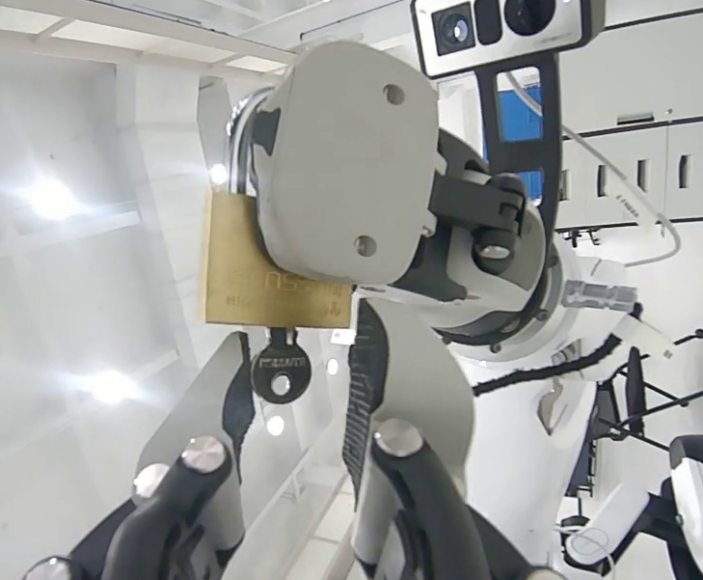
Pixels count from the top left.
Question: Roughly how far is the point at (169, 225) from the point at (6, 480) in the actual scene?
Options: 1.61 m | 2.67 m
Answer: 2.67 m

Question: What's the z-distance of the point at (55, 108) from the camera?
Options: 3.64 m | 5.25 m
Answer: 3.64 m

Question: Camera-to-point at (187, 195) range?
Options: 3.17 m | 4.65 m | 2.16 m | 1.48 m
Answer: 4.65 m

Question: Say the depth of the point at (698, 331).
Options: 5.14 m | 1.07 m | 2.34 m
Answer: 2.34 m

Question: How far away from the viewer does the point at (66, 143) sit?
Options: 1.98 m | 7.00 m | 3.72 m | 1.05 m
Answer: 3.72 m

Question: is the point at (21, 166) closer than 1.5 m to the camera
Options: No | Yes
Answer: No

